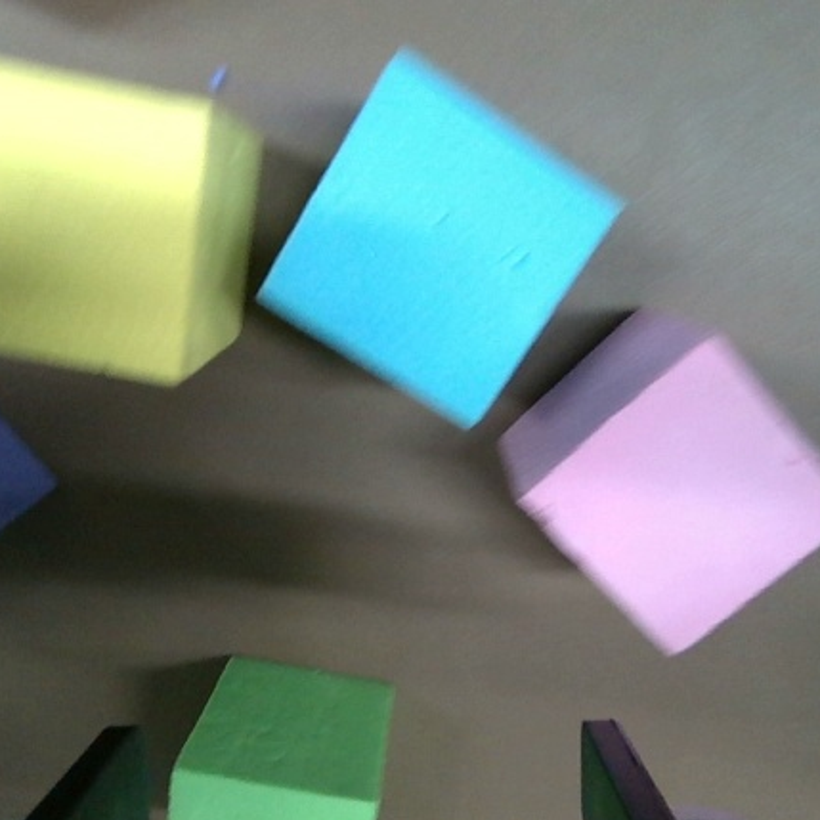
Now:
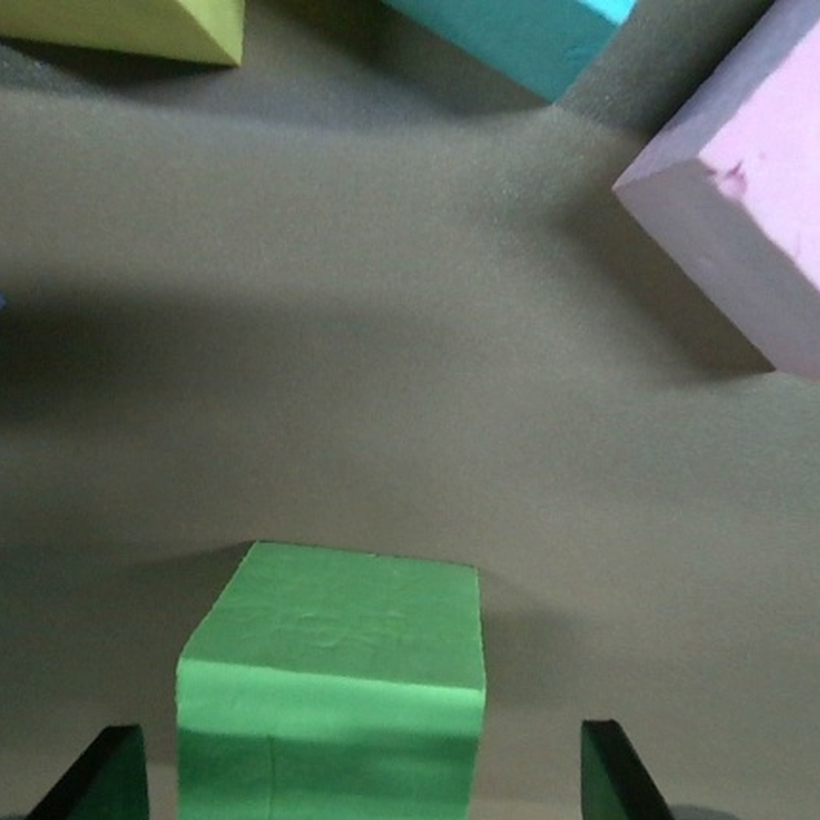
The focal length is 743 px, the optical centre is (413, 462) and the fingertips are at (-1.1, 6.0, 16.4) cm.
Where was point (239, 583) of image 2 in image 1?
[218, 699]
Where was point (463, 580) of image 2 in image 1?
[379, 698]
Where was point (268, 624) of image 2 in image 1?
[236, 738]
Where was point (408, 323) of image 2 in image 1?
[352, 515]
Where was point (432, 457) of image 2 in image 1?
[363, 605]
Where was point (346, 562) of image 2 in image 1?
[296, 679]
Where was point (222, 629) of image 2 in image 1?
[204, 743]
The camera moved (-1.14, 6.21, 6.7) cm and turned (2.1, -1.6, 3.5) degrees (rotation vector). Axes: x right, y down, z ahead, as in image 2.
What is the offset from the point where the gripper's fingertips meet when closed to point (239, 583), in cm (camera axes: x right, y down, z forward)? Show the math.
Same point in image 1: (218, 699)
Lens distortion: small
Corrected for the turn = (218, 699) rotated by (-2.1, 1.6, -3.5) degrees = (253, 739)
Parallax in y = 739 - 583 = 156 px
Pixels from centre = 739 - 462 = 277 px
Depth = (focal length × move down - pixels from centre × move ahead) / parallax = (743 × 6.21 - 277 × 6.7) / 156 = (4614.03 - 1855.9) / 156 = 2758.13 / 156 = 17.7 cm
Right of the camera = (x - centre x) × depth / focal length = (239 - 413) × 17.7 / 743 = -4.1 cm
Down from the camera = (y - centre y) × depth / focal length = (583 - 462) × 17.7 / 743 = 2.9 cm
From the fingertips = (right, down, depth) - fingertips = (-4.1, 2.9, 17.7) - (-1.1, 6.0, 16.4) = (-3.0, -3.1, 1.3) cm
Would closing now pinch that exact spot? no
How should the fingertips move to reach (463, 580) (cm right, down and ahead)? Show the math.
Same point in image 1: (379, 698)
Lens distortion: small
Corrected for the turn = (379, 698) rotated by (-2.1, 1.6, -3.5) degrees = (415, 729)
Parallax in y = 729 - 580 = 149 px
Pixels from centre = 729 - 462 = 267 px
Depth = (focal length × move down - pixels from centre × move ahead) / parallax = (743 × 6.21 - 267 × 6.7) / 149 = (4614.03 - 1788.9) / 149 = 2825.13 / 149 = 19.0 cm
Right of the camera = (x - centre x) × depth / focal length = (463 - 413) × 19.0 / 743 = 1.3 cm
Down from the camera = (y - centre y) × depth / focal length = (580 - 462) × 19.0 / 743 = 3.0 cm
From the fingertips = (right, down, depth) - fingertips = (1.3, 3.0, 19.0) - (-1.1, 6.0, 16.4) = (2.4, -3.0, 2.6) cm
Would closing now pinch that exact spot? no
